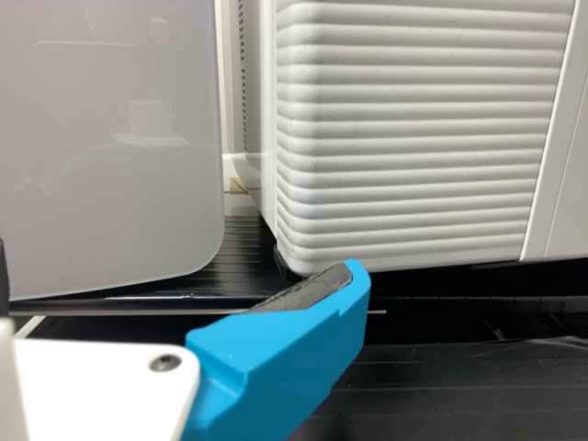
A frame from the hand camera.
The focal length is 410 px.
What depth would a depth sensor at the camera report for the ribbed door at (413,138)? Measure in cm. 19.2
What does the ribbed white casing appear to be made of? Plastic
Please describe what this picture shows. A blue gripper finger with a dark pad is positioned in front of a white appliance with a ribbed surface, next to a smooth grey panel, above a dark surface.
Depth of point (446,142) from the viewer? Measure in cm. 19.3
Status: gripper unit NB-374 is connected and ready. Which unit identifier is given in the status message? NB-374
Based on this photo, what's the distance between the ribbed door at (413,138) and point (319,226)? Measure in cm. 6.0
